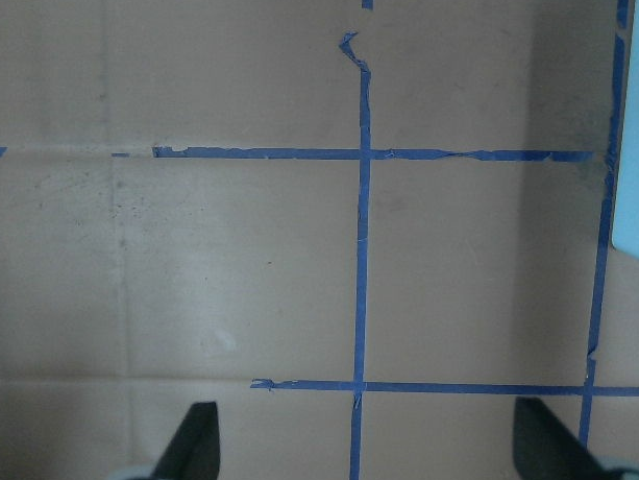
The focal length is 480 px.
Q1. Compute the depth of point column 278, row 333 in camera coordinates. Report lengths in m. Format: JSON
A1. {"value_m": 0.503}

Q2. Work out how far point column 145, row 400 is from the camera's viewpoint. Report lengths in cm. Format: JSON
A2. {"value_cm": 52.3}

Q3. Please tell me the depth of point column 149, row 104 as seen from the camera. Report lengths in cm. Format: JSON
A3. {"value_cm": 47.2}

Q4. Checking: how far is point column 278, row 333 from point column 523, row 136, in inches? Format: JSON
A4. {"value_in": 12.3}

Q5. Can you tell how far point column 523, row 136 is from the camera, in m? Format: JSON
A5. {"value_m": 0.458}

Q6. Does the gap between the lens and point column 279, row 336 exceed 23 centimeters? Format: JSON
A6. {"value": true}

